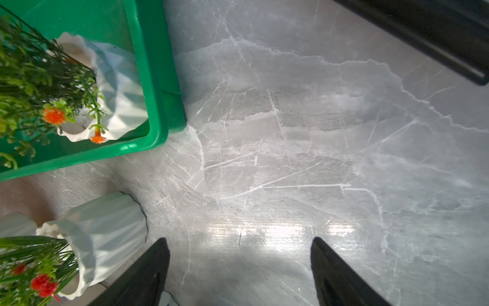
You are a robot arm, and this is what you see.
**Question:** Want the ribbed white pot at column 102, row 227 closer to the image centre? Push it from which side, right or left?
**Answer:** left

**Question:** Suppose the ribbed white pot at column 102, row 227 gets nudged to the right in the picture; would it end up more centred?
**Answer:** yes

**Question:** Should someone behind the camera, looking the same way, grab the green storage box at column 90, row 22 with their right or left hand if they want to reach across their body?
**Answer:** right

